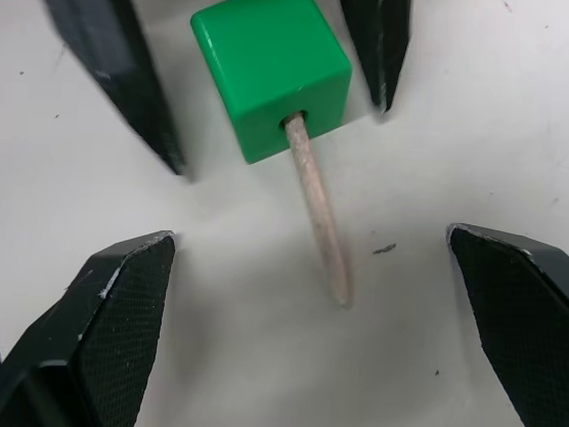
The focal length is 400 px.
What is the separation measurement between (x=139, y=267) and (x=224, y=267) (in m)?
0.029

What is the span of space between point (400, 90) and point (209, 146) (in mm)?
57

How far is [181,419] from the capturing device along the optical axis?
0.094 meters

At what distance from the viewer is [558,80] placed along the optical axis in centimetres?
11.6

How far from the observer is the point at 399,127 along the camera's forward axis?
11.3cm

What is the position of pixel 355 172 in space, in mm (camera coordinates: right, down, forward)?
(19, -11, 110)

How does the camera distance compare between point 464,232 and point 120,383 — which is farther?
point 464,232

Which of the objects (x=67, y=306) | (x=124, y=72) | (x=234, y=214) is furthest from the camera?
(x=234, y=214)

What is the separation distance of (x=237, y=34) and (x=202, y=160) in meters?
0.035

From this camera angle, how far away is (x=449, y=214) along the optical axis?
0.106 meters

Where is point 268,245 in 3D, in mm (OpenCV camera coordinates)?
(-4, 8, 106)

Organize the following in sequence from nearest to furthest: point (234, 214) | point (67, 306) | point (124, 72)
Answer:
point (67, 306), point (124, 72), point (234, 214)

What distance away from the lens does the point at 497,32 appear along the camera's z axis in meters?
0.120

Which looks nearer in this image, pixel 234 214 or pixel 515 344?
pixel 515 344

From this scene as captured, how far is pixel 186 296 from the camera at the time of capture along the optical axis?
101 millimetres

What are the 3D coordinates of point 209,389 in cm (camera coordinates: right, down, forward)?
(-1.8, 4.3, 9.6)

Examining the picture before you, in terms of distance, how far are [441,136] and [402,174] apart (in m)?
0.016

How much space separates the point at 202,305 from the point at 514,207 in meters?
0.085

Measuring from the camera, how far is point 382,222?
10.6 cm

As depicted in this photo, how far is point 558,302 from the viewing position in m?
0.065

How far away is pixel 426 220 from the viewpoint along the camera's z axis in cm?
10.6

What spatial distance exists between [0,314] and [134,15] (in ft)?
0.273

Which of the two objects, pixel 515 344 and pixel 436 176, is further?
pixel 436 176
